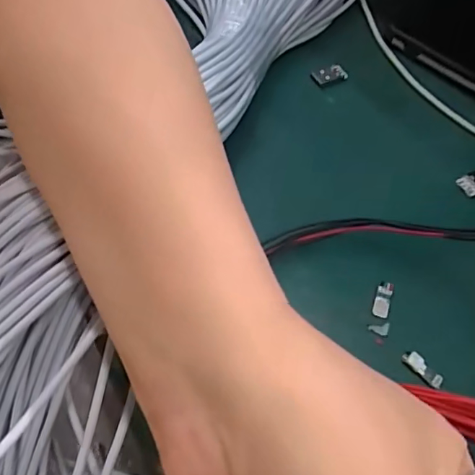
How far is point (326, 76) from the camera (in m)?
0.309
